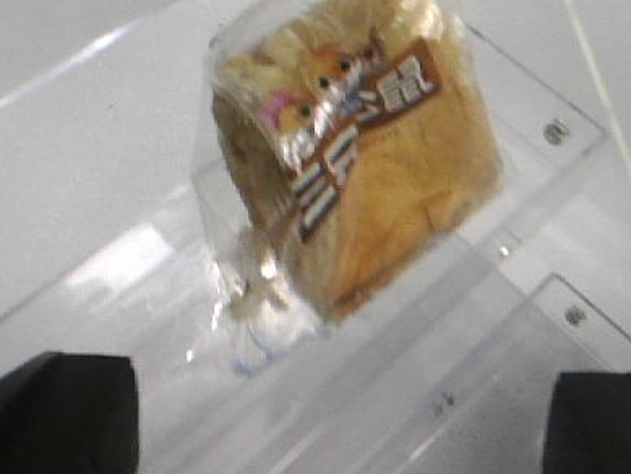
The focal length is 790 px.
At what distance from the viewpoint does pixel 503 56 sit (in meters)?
0.432

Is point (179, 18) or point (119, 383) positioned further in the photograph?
point (179, 18)

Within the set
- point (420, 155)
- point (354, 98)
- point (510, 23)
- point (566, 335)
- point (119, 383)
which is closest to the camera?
point (119, 383)

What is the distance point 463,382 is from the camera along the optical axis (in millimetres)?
345

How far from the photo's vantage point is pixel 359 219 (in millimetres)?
217

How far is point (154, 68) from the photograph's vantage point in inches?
17.30

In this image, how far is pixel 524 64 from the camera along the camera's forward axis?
16.85 inches

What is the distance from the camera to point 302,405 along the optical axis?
344mm

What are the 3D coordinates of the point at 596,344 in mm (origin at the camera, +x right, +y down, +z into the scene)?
(124, 48, 348)

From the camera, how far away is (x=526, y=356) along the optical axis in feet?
1.143

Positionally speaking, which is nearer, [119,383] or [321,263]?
[119,383]

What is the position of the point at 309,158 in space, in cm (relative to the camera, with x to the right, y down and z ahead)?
(-0.2, -1.9, 19.7)

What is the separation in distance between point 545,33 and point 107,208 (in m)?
0.254

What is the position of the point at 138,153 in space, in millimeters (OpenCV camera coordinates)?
(-90, -43, 413)

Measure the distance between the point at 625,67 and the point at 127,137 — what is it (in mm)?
267

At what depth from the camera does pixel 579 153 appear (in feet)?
1.309

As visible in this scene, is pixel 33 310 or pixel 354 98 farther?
pixel 33 310

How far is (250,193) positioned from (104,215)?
0.190 m

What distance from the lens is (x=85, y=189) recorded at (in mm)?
404

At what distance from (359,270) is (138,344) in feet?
0.546

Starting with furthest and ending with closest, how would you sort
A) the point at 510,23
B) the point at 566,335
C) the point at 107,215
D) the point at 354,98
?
the point at 510,23 > the point at 107,215 > the point at 566,335 > the point at 354,98

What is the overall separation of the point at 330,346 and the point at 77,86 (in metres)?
0.204

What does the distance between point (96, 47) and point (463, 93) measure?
0.292 m
